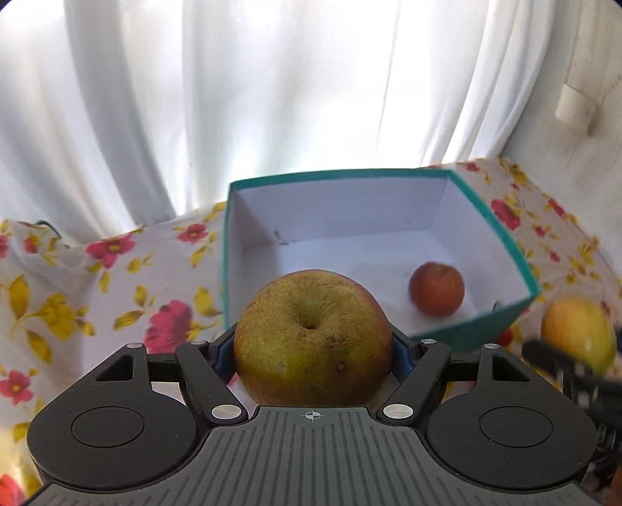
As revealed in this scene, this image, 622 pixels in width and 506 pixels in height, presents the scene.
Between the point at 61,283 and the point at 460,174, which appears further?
the point at 460,174

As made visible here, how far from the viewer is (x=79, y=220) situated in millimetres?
353

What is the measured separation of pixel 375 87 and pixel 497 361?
1.392 feet

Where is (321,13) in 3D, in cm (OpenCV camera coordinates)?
(1.4, -30.3, 26.8)

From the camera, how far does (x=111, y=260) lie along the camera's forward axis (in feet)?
1.194

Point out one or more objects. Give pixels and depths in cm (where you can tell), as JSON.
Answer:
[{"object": "small red fruit", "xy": [505, 338], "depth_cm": 29.1}, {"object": "white wall", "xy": [583, 78]}, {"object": "brownish-green apple", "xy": [313, 339], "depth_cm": 9.7}]

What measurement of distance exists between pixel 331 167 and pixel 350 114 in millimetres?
103

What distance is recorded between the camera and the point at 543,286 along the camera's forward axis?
34.8 cm

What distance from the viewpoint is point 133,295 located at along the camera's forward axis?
32.8 centimetres

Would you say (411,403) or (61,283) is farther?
(61,283)

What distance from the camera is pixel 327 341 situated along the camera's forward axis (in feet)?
0.317

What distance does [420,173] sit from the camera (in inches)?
13.31

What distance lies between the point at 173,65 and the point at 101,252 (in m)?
0.290

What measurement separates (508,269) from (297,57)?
357 mm

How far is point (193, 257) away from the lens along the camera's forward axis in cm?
36.9

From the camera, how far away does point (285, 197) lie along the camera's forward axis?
13.20 inches

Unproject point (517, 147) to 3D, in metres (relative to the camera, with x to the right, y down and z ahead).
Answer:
(0.526, -0.279, 0.564)

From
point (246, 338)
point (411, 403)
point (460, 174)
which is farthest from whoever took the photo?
point (460, 174)
